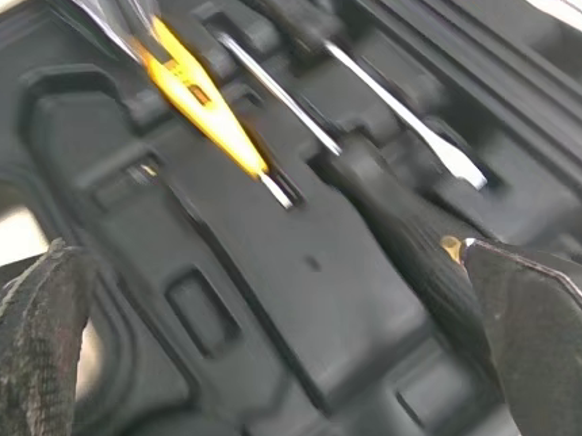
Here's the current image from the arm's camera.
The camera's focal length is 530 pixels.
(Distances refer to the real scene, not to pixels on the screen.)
Prompt: How long would a straight line from the spot at pixel (546, 53) to the spot at pixel (556, 213) be?
Response: 6.1 cm

Prompt: Taking depth into account, what's the distance between the spot at pixel (19, 121) and the spot at pixel (228, 303)?
Response: 10.6 cm

Prompt: Please determine whether the spot at pixel (19, 121) is closer to the camera than the spot at pixel (303, 309).
Response: no

Prompt: Okay, the spot at pixel (546, 53) versus the spot at pixel (251, 417): which one's closer to the camera?
Response: the spot at pixel (251, 417)

Prompt: Which is farther from the spot the photo was taken from, the spot at pixel (56, 134) or the spot at pixel (228, 303)?
Response: the spot at pixel (56, 134)

Prompt: The spot at pixel (556, 213) is how far from the camera?
Response: 17.0 cm

